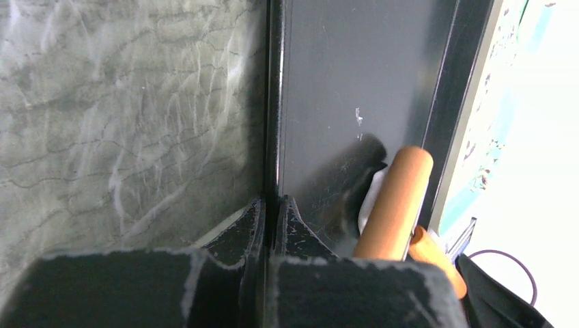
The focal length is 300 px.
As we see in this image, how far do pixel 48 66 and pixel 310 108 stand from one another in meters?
0.116

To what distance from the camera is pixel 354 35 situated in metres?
0.174

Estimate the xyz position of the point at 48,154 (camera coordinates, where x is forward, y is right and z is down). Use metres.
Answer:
(0.088, -0.073, -0.004)

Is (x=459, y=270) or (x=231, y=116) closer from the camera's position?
(x=231, y=116)

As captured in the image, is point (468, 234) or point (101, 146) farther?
point (468, 234)

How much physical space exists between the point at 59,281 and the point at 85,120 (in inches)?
3.03

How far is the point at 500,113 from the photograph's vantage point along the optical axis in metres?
0.515

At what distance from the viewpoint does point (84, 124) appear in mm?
92

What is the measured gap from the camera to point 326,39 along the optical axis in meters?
0.159

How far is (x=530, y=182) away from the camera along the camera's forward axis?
63.3cm

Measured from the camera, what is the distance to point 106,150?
9.9 cm

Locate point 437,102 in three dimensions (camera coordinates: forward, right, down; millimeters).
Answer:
(306, 155, -66)

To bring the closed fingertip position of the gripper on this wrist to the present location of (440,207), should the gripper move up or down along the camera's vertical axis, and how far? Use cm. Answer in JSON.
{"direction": "down", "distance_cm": 3.8}

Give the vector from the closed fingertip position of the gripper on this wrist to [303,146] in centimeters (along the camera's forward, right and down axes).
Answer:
(2.3, 1.5, -2.9)

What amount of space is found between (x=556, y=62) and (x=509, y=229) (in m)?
0.379

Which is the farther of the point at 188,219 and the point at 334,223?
the point at 334,223

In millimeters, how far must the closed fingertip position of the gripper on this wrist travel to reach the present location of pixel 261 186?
14

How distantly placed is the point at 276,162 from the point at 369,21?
11.2 centimetres

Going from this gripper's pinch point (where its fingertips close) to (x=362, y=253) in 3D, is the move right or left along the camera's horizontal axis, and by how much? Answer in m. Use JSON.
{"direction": "right", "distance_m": 0.059}

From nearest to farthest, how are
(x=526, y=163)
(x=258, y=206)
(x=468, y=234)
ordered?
1. (x=258, y=206)
2. (x=526, y=163)
3. (x=468, y=234)

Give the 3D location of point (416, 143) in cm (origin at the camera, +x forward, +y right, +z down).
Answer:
(30.9, 13.4, -2.3)

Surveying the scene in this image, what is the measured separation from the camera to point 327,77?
0.169m

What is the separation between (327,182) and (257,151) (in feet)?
0.233

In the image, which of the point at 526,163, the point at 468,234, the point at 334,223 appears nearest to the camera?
the point at 334,223

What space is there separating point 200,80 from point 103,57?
0.034m

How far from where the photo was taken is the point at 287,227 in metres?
0.096

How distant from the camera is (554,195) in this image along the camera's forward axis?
1.995 ft
